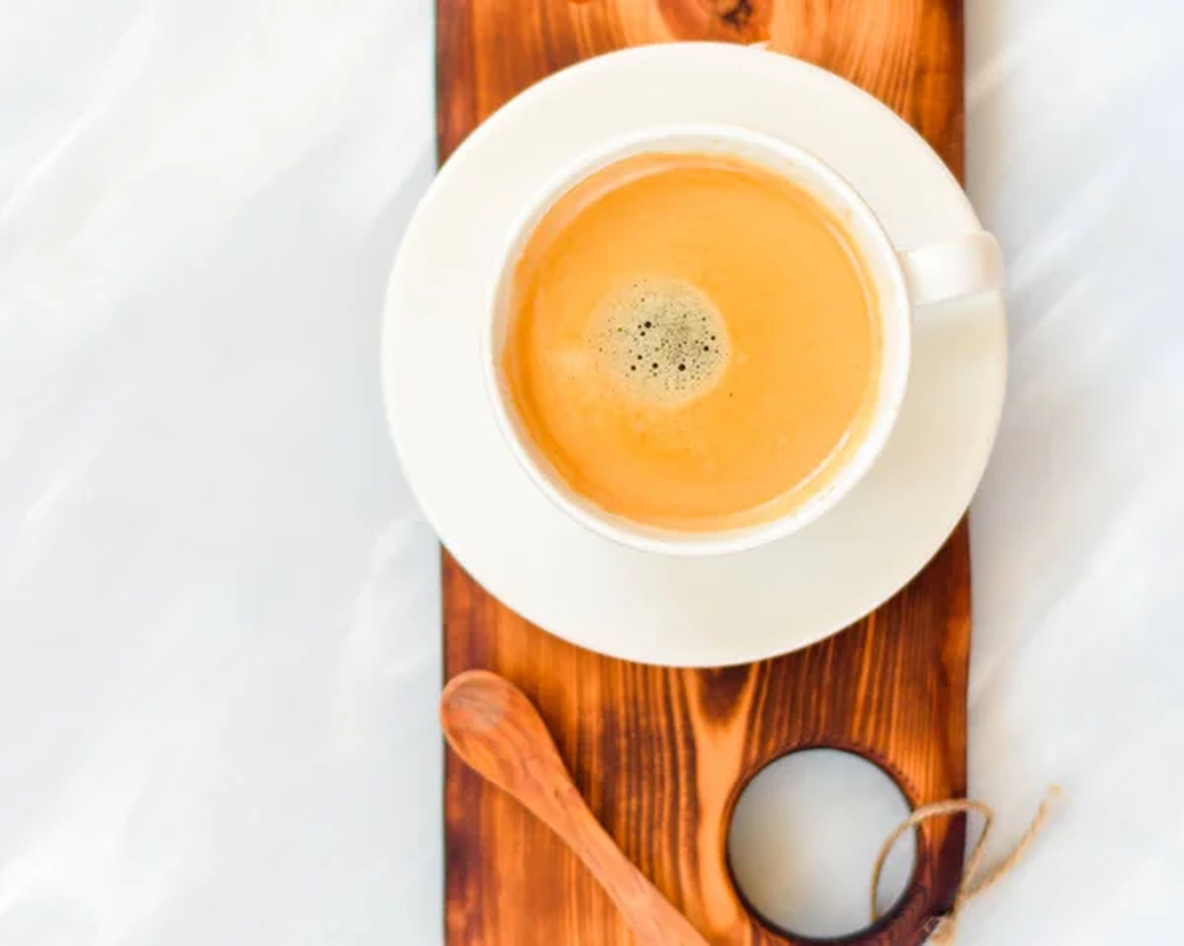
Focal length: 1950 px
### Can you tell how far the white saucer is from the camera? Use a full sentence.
Relative to the camera, the white saucer sits at a depth of 17.9 inches.

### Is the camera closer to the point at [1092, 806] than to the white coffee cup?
no

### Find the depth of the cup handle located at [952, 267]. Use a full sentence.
In this image, the depth of the cup handle located at [952, 267] is roughly 16.3 inches.

